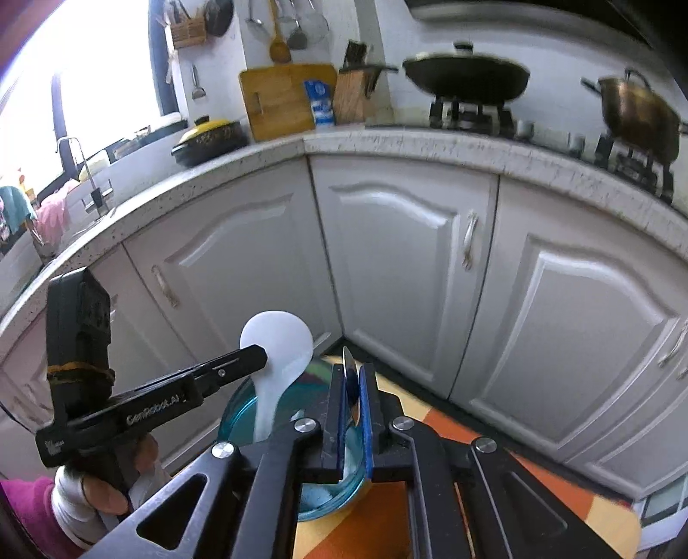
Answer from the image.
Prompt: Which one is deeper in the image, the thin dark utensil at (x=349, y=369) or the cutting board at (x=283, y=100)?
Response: The cutting board.

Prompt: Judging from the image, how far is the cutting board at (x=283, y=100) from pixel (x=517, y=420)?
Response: 1.208m.

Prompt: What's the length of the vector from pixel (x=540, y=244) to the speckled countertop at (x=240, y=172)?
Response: 0.564m.

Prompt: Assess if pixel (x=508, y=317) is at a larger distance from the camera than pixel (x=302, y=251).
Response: No.

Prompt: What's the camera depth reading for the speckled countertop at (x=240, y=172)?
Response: 0.462m.

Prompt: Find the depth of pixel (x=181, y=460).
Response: 0.622m.

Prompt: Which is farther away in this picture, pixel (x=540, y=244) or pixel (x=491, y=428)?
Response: Pixel (x=491, y=428).

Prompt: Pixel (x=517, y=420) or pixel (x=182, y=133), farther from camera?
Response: Pixel (x=182, y=133).

